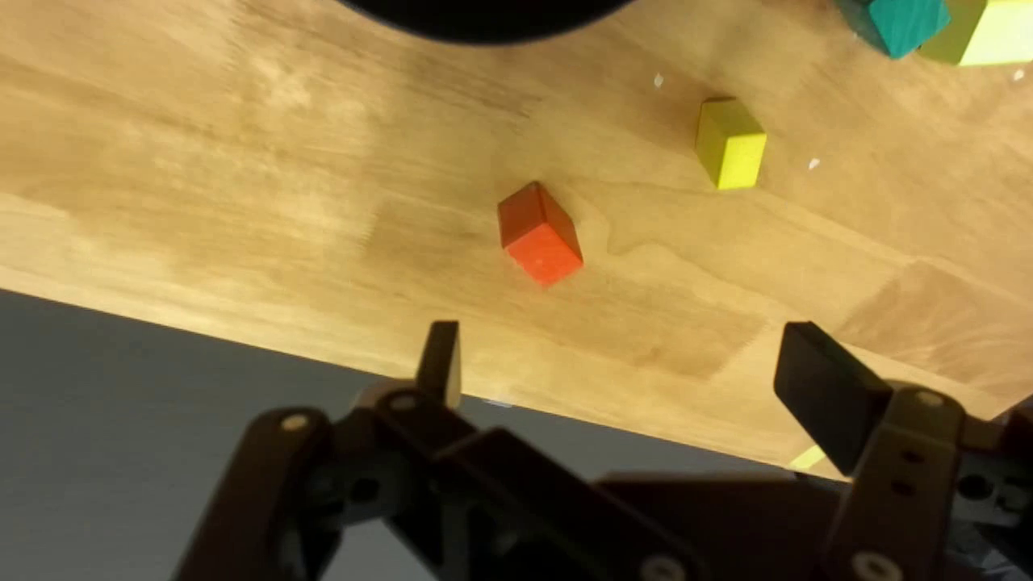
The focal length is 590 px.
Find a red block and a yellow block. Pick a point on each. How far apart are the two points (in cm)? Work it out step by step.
Red block: at (541, 239), depth ≈ 29.1 cm
Yellow block: at (730, 144), depth ≈ 26.6 cm
Gap in the image plane ≈ 9.3 cm
Depth gap = 29.1 - 26.6 = 2.5 cm
Distance = √(gap in the image plane² + depth gap²) = √(9.3² + 2.5²) = 9.6 cm
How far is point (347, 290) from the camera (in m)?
0.353
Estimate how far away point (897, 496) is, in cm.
8.2
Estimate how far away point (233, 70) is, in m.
0.261
